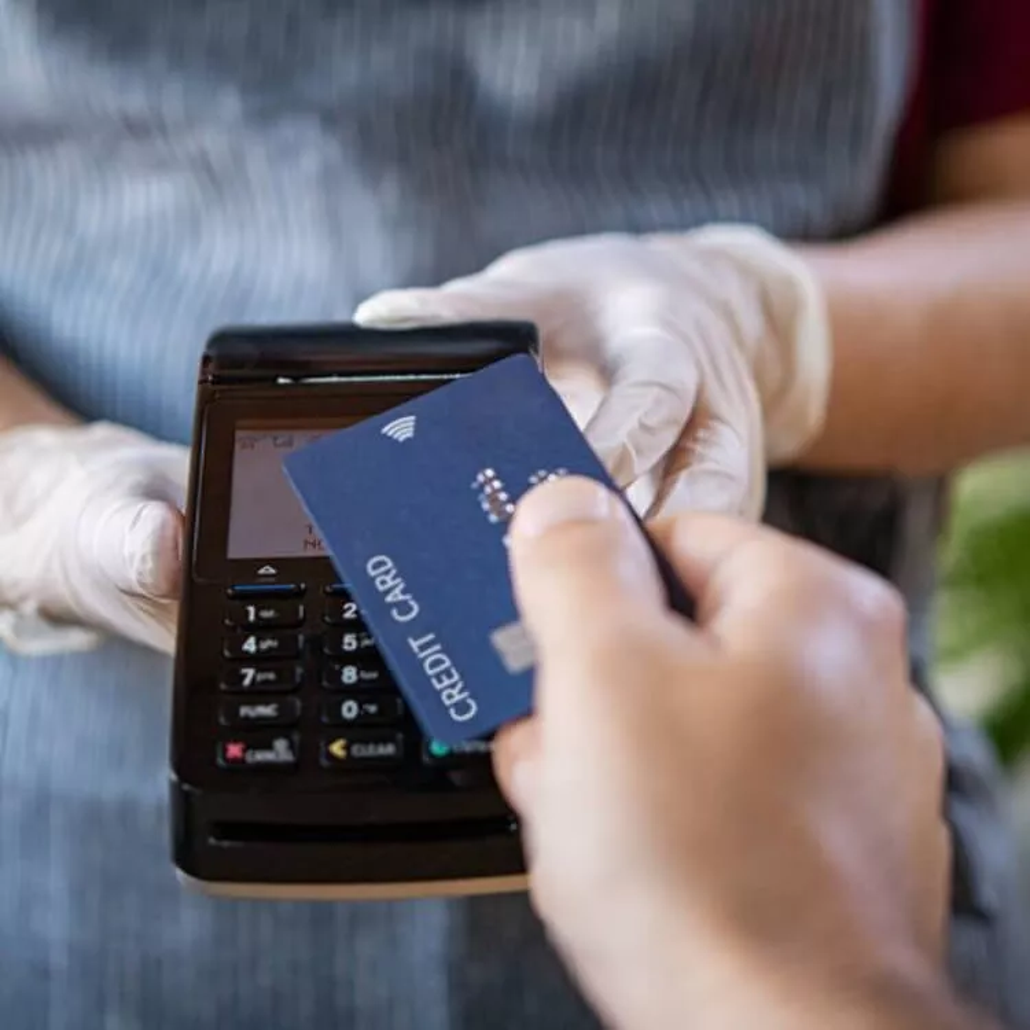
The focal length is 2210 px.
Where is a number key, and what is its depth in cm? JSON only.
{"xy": [363, 710], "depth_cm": 48.2}
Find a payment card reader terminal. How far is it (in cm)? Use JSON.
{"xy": [311, 648], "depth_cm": 49.0}
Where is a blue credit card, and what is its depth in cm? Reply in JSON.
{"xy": [447, 536], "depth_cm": 46.8}
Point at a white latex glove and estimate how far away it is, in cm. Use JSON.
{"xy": [664, 353], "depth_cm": 57.7}
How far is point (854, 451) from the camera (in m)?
0.660
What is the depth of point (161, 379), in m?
0.642
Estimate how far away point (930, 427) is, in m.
0.665
